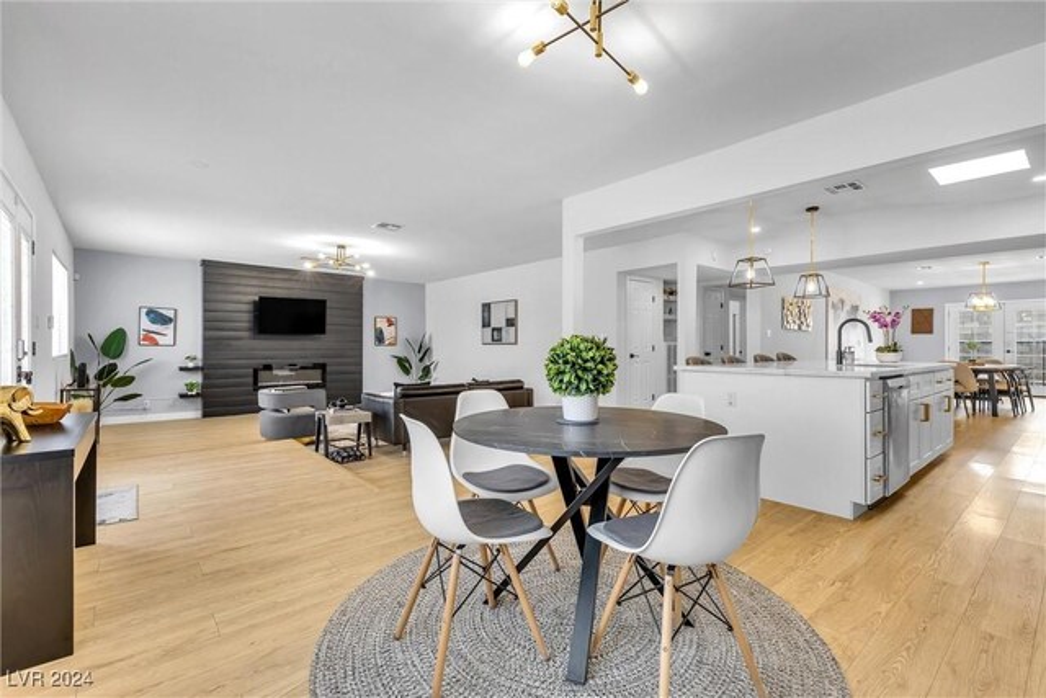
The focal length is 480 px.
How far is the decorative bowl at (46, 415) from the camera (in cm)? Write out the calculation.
Endpoints: (22, 412), (69, 412)
Actual size ≈ 19.9 cm
Size in the image = 69 - 22 = 47 px
Distance = focal length · actual size / size in the image = 480 · 19.9 / 47 = 203.2 cm
